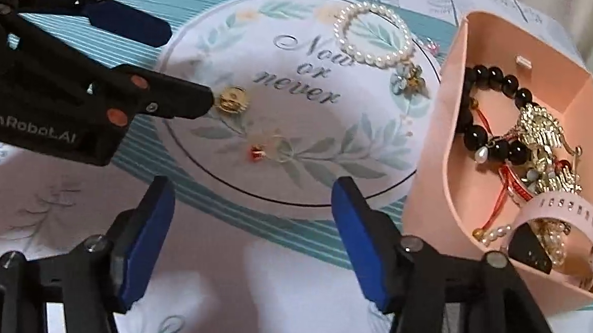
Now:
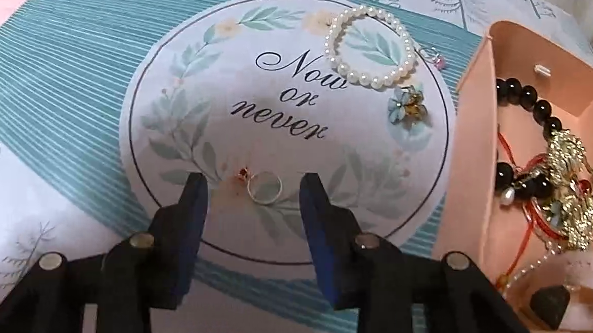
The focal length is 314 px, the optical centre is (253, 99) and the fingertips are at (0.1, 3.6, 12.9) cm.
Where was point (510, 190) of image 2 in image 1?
[483, 149]
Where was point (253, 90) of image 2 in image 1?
[273, 64]
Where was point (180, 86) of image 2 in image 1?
[206, 59]
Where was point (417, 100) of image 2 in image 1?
[416, 74]
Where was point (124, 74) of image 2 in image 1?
[154, 50]
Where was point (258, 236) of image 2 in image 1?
[281, 181]
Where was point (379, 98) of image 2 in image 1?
[382, 74]
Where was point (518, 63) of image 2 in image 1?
[498, 53]
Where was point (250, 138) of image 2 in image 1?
[272, 101]
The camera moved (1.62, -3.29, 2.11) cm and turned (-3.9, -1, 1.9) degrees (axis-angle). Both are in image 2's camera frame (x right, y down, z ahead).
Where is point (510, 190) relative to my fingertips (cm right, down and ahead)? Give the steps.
In image 1: (483, 149)
Lens distortion: too large to triangulate
Depth by eye ≈ 11.5 cm
Right of the camera ≈ 13.2 cm
Down from the camera ≈ 4.7 cm
Offset = (right, down, depth) - fingertips = (13.2, 4.7, 11.5) - (0.1, 3.6, 12.9) = (13.1, 1.1, -1.4) cm
Between the fingers? no
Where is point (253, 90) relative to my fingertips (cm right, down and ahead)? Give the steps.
In image 1: (273, 64)
Lens distortion: small
With the camera's turn undone = (273, 64) rotated by (3.9, 1, -1.9) degrees = (277, 41)
Shift in y = 41 - 90 = -49 px
Pixels from centre = 41 - 99 = -58 px
Depth = (focal length · move down - pixels from centre · move ahead) / shift = (314 · (-3.29) - (-58) · 2.11) / (-49) = (-1033.06 - (-122.38)) / (-49) = -910.68 / (-49) = 18.6 cm
Right of the camera = (x - centre x) · depth / focal length = (253 - 253) · 18.6 / 314 = 0.0 cm
Down from the camera = (y - centre y) · depth / focal length = (90 - 99) · 18.6 / 314 = -0.5 cm
Offset = (right, down, depth) - fingertips = (0.0, -0.5, 18.6) - (0.1, 3.6, 12.9) = (-0.1, -4.1, 5.7) cm
Between the fingers? no
